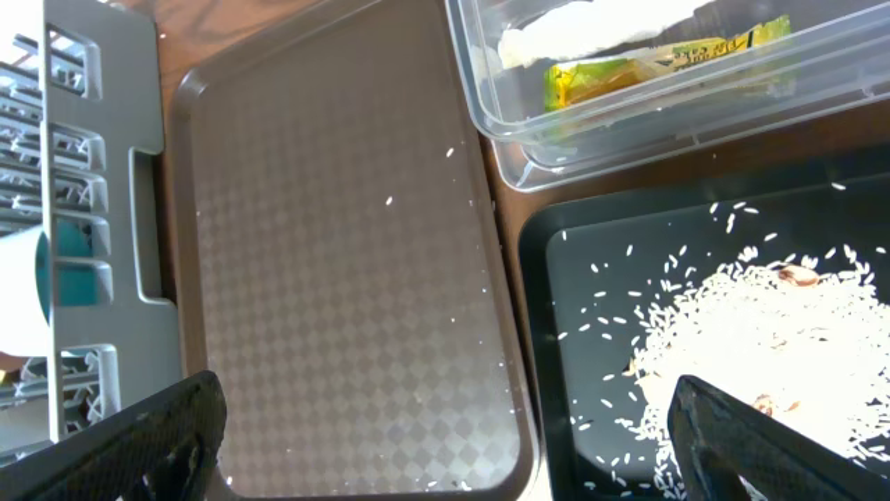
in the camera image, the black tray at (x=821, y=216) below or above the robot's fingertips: above
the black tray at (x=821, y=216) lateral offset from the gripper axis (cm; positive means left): -20.4
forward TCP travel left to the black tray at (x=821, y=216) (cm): 15.6
